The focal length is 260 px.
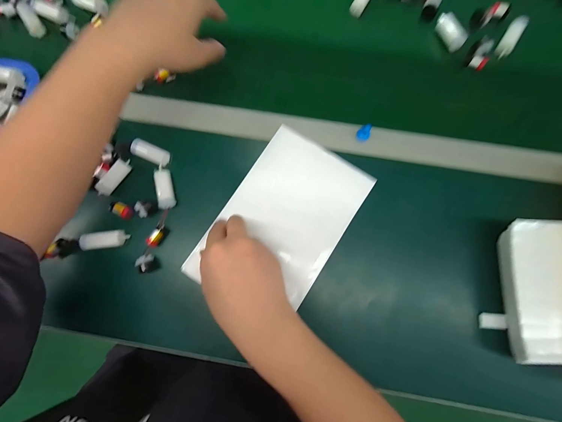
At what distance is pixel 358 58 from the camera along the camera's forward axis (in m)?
0.496

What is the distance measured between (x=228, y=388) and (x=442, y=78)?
54.8cm

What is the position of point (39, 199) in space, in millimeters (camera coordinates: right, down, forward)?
(-229, -11, 250)

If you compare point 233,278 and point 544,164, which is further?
point 544,164

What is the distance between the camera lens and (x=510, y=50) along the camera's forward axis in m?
0.393

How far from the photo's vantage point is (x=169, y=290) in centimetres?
40.2

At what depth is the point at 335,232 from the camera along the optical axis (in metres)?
0.345

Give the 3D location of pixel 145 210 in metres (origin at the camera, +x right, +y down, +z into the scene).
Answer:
(-0.178, -0.001, 0.345)

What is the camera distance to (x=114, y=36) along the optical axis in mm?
234

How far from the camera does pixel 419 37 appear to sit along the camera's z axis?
0.438 m

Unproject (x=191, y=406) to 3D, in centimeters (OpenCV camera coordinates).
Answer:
(-8.5, 18.7, 25.1)

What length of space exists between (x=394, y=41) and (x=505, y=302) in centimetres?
43.5

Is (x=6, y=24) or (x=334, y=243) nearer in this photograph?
(x=334, y=243)

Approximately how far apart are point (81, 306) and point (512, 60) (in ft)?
2.333

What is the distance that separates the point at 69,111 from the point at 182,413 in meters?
0.291

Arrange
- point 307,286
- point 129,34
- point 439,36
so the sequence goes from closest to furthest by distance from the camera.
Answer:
point 129,34, point 307,286, point 439,36

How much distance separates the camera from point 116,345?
1.471ft

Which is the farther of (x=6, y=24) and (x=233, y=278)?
(x=6, y=24)

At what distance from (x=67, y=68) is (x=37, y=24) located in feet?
1.075

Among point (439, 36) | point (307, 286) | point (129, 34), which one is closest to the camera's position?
point (129, 34)

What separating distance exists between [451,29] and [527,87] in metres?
0.139

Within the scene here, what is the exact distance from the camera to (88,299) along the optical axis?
0.363 meters

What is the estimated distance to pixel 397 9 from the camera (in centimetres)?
43.8
